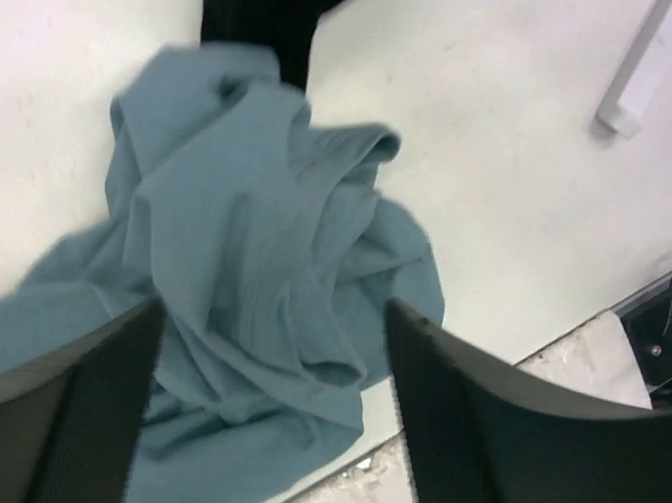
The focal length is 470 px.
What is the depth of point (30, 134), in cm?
32.6
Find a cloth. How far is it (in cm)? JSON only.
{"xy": [251, 220], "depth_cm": 22.5}
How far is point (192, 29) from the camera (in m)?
0.350
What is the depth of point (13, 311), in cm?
27.0
